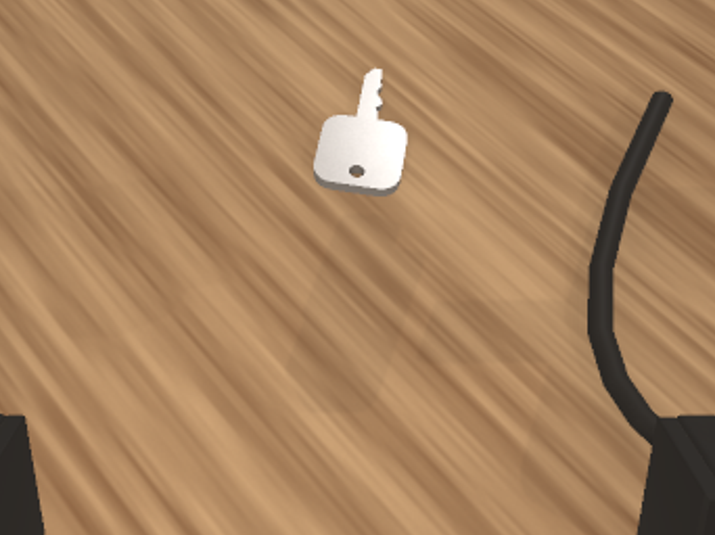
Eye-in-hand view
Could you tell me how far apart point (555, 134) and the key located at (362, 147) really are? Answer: Approx. 5.2 cm.
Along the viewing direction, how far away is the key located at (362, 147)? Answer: Approx. 22.6 cm.
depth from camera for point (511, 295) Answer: Approx. 20.8 cm.
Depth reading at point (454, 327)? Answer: Approx. 20.3 cm.
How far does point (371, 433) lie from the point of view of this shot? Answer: Approx. 18.8 cm.
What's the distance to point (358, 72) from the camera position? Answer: Approx. 24.4 cm.
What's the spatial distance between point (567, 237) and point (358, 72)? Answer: Approx. 7.5 cm.
